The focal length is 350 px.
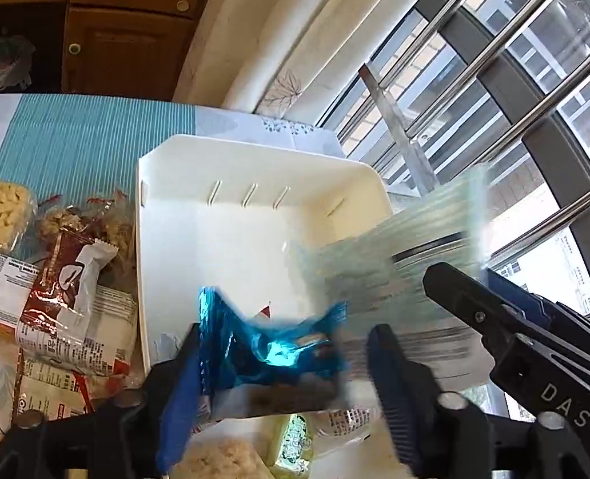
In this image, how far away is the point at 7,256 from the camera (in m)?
0.21

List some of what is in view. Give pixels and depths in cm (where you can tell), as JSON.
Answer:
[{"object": "teal-patterned tablecloth", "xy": [71, 142], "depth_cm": 31.7}, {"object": "green packet", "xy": [291, 445], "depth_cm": 25.9}, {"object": "white tray", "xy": [151, 222], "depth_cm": 31.7}, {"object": "crumpled blue foil packet", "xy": [271, 354]}]

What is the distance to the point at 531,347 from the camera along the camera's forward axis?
0.296 feet

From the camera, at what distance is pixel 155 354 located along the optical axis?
21.5 centimetres

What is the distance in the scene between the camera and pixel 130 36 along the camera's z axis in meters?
0.72

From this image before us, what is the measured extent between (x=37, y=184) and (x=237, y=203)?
216 millimetres

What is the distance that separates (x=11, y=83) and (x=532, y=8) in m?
1.36

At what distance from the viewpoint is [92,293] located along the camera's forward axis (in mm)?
221

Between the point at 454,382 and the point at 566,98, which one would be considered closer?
the point at 454,382

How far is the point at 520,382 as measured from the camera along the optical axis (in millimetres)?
89

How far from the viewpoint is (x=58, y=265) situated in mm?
213

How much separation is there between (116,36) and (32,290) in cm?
79.7

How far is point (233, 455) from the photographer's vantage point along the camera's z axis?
224 millimetres

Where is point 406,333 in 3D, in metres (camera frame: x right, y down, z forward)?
(0.060, 0.050, 0.178)

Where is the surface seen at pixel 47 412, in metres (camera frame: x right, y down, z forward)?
(-0.181, 0.127, 0.189)

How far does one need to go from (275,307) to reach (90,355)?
0.18 metres

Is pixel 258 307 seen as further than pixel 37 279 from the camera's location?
Yes

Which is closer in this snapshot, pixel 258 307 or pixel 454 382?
pixel 454 382
